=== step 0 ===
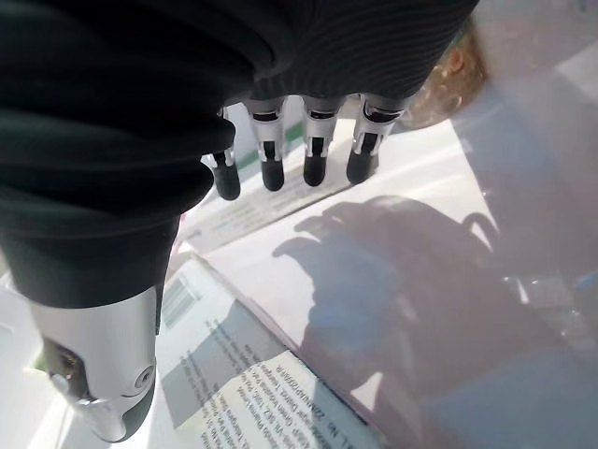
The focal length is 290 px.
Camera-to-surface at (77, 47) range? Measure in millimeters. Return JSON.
{"value_mm": 38}
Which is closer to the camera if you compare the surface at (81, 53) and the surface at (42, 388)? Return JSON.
{"value": "surface at (81, 53)"}
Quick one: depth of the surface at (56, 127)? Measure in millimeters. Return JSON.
{"value_mm": 41}
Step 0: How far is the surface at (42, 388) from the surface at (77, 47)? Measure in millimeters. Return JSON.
{"value_mm": 360}
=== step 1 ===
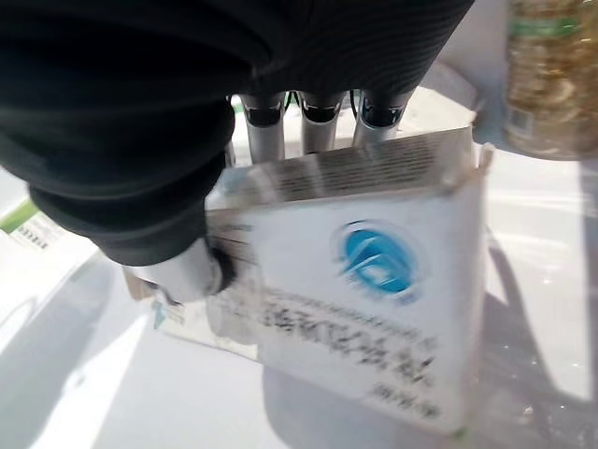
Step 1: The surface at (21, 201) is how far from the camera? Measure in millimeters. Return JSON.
{"value_mm": 266}
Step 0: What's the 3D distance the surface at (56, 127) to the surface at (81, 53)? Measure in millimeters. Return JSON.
{"value_mm": 11}
